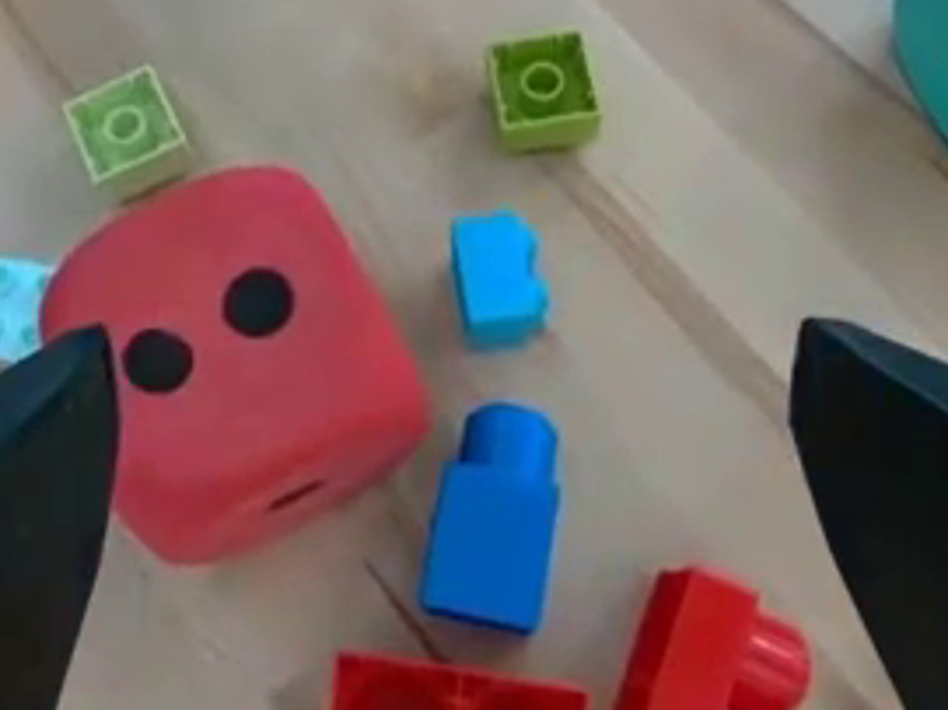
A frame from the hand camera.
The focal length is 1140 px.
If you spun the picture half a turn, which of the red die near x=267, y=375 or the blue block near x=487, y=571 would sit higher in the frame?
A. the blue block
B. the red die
A. the blue block
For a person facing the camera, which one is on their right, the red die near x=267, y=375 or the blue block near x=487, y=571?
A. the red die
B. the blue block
A. the red die
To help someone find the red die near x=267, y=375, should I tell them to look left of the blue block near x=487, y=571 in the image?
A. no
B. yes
B. yes
